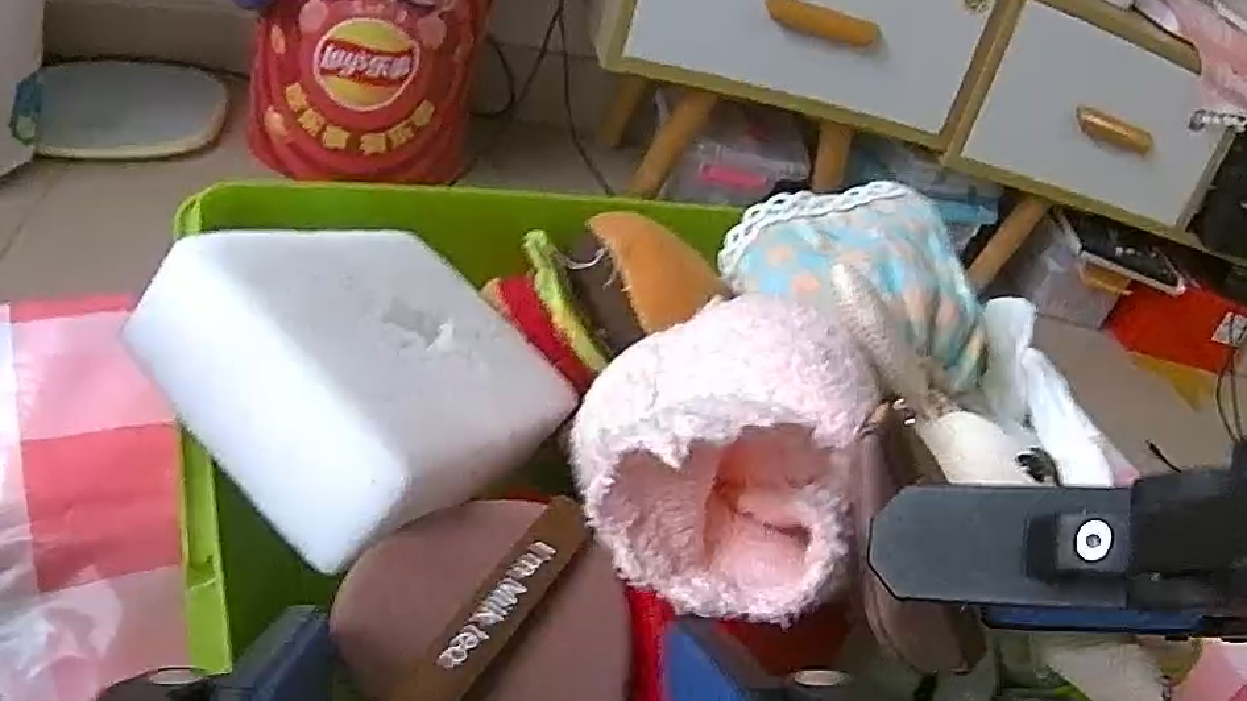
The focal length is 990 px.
To bring the round brown plush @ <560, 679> to the white sponge block @ <342, 369>, is the motion to the right or to the left in the image?
Answer:
left
Does the white sponge block @ <342, 369> span more than 5.3 inches in width?
Answer:
no
To place the round brown plush at the white sponge block @ <342, 369>, would a person move it down or up in the picture?
Answer:
up
